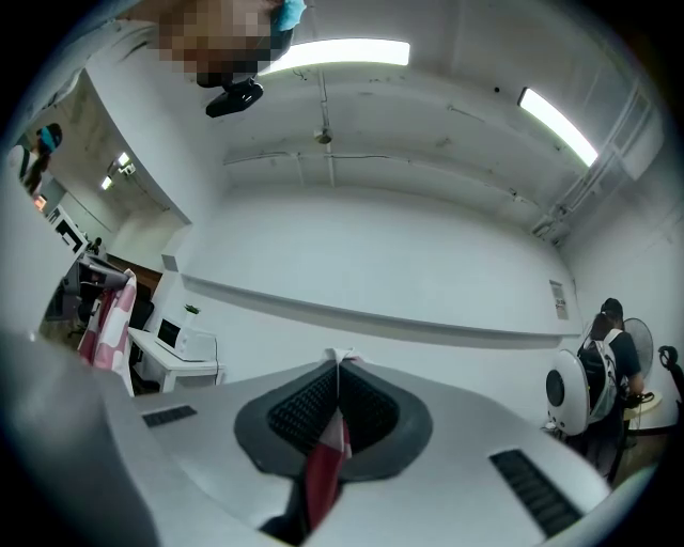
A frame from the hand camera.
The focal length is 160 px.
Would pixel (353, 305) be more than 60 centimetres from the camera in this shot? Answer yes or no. yes
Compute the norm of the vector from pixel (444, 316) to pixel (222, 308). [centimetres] 206.1 centimetres
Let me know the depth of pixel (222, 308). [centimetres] 142.7 centimetres
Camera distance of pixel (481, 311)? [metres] 1.134 metres
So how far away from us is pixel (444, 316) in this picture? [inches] 45.2 inches
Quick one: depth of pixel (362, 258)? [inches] 55.6 inches
